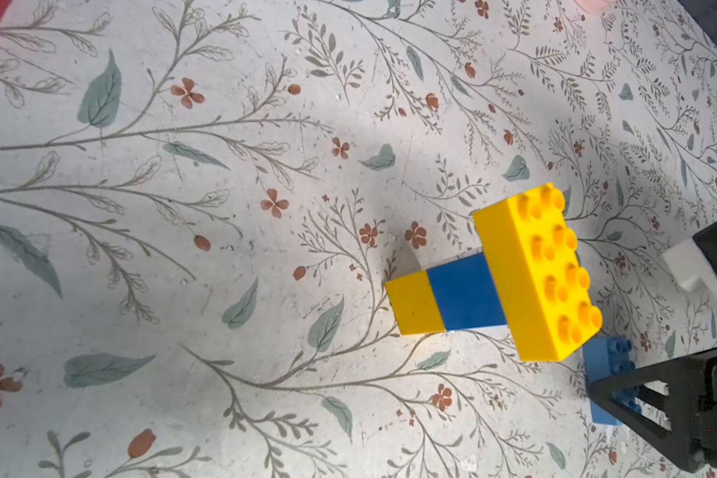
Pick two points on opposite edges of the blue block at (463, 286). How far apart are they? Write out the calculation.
Real size ~ 3.1 cm
Edge pixels: (455, 261), (476, 327)
Size in pixels = sqrt((476 - 455)**2 + (327 - 261)**2) = 69 px
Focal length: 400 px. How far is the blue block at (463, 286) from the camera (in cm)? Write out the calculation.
Distance from the camera = focal length * real size / size in pixels = 400 * 3.1 / 69 = 18.0 cm
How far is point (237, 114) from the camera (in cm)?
20.3
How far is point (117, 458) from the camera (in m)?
0.159
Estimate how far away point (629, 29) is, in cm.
45.0
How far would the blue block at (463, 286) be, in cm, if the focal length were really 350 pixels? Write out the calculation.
Distance from the camera = focal length * real size / size in pixels = 350 * 3.1 / 69 = 15.7 cm
